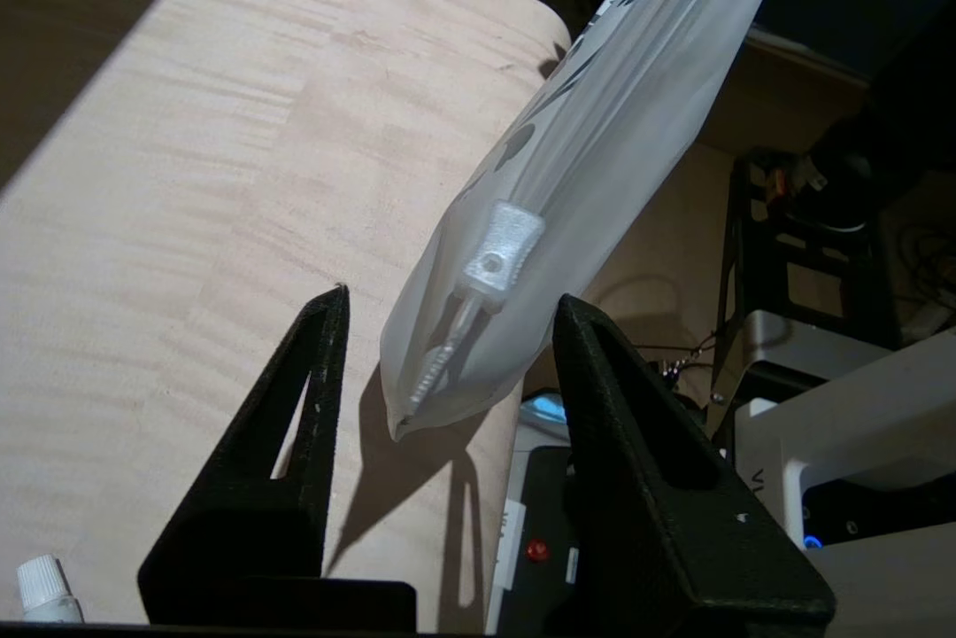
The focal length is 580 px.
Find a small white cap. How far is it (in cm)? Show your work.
Position in the image: (44, 587)
Opposite edges: (31, 559), (47, 602)
Size in pixels = sqrt((47 - 31)^2 + (602 - 559)^2) = 46 px
Physical size: about 1.2 cm
Distance = focal length * physical size / size in pixels = 580 * 1.2 / 46 = 15.1 cm
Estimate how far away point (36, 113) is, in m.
0.226
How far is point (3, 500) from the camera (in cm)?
16.4
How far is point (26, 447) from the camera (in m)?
0.171
